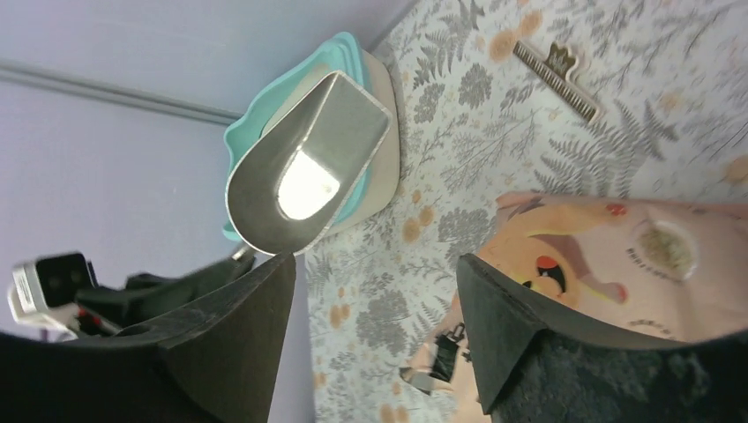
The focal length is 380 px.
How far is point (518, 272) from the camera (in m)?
0.30
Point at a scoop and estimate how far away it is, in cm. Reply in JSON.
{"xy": [295, 176], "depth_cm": 28.9}
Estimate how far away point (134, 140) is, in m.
0.79
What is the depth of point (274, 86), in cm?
77.1
